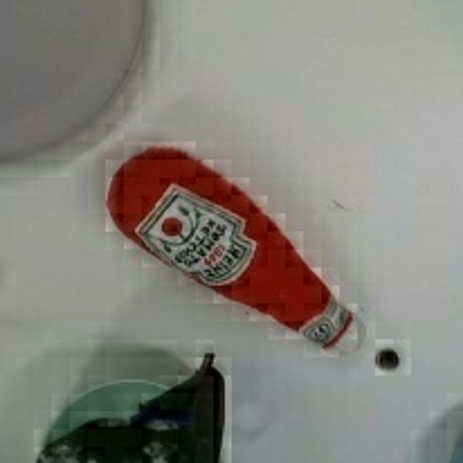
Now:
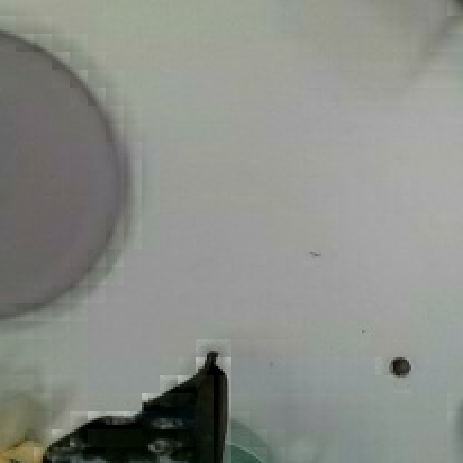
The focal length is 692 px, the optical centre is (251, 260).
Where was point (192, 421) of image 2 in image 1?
on the gripper
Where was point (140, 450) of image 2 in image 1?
on the gripper
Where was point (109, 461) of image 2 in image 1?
on the gripper
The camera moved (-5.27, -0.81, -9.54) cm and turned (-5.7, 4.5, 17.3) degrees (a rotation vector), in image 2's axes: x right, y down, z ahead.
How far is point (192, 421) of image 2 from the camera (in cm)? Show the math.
In image 1: it moves with the camera, so can't triangulate
Estimated depth: about 12.4 cm
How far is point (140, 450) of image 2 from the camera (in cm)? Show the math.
In image 1: it moves with the camera, so can't triangulate
Estimated depth: about 11.2 cm
